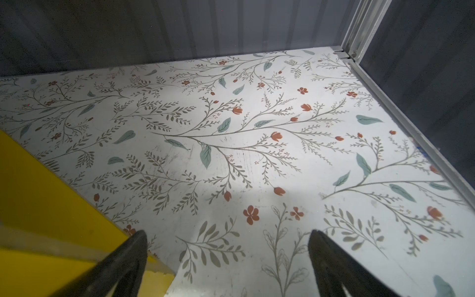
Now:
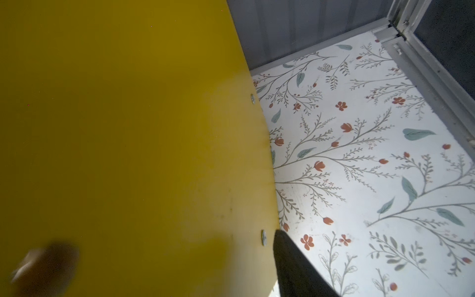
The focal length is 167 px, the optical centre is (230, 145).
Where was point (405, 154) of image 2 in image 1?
[359, 134]
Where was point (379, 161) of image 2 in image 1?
[335, 138]
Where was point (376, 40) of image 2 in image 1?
[334, 53]
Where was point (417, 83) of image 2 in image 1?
[365, 86]
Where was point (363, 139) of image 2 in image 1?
[321, 118]
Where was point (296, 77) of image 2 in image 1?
[264, 64]
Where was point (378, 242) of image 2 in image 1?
[334, 217]
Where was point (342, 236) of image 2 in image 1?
[294, 209]
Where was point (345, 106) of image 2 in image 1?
[306, 91]
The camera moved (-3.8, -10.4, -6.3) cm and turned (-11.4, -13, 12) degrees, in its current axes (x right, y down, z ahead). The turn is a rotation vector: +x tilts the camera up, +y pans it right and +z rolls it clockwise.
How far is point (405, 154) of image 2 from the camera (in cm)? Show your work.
Same point in image 1: (359, 134)
Lens distortion: small
Corrected for the turn = (359, 134) rotated by (11.4, 13, -12) degrees = (434, 52)
Disparity in y = 52 − 154 = -102 px
Pixels from centre = 52 − 145 = -93 px
Depth = (focal length × move down − pixels from centre × move ahead) ÷ disparity = (167 × (-10.4) − (-93) × (-6.3)) ÷ (-102) = (-1736.8 − 585.9) ÷ (-102) = -2322.7 ÷ (-102) = 22.8 cm
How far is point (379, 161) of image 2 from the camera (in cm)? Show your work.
Same point in image 1: (335, 138)
Lens distortion: small
Corrected for the turn = (335, 138) rotated by (11.4, 13, -12) degrees = (396, 67)
Disparity in y = 67 − 161 = -94 px
Pixels from centre = 67 − 145 = -78 px
Depth = (focal length × move down − pixels from centre × move ahead) ÷ disparity = (167 × (-10.4) − (-78) × (-6.3)) ÷ (-94) = (-1736.8 − 491.4) ÷ (-94) = -2228.2 ÷ (-94) = 23.7 cm
